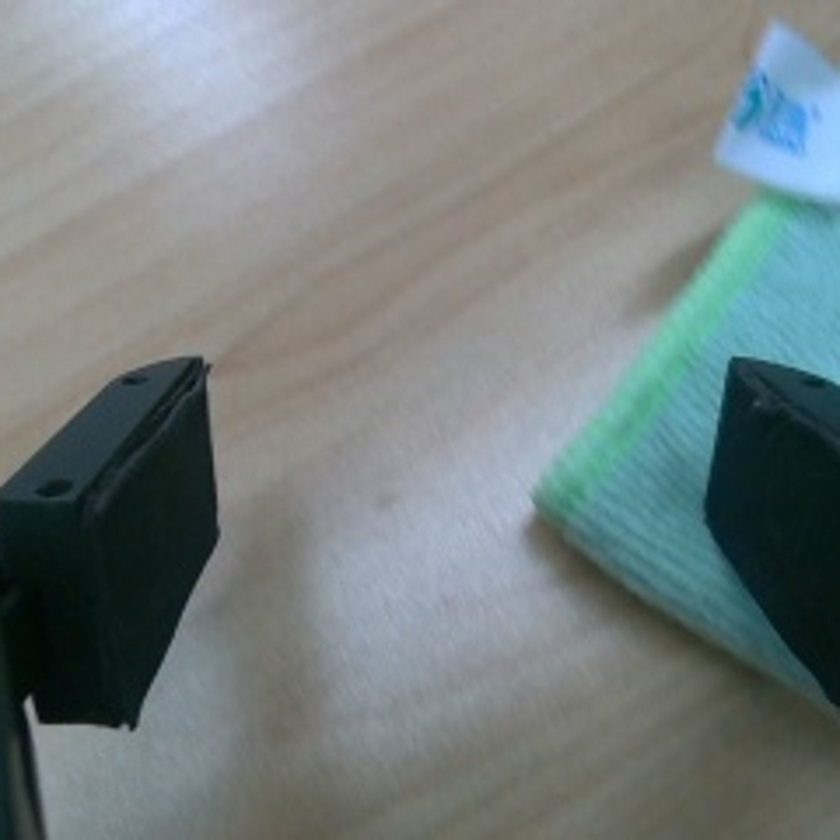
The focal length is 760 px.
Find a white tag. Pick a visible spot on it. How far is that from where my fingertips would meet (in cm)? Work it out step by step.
Where the fingertips would meet: pixel (485, 463), depth ≈ 11.2 cm
White tag: pixel (785, 117), depth ≈ 11.9 cm
Ahead = object depth - fingertip depth = 11.9 - 11.2 = 0.7 cm
Right of the fingertips ≈ 4.8 cm
Down from the fingertips ≈ -5.4 cm
Distance = √(ahead² + right² + down²) = √(0.7² + 4.8² + (-5.4)²) = 7.3 cm
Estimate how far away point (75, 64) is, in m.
0.165
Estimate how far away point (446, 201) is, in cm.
14.4
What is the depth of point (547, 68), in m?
0.157
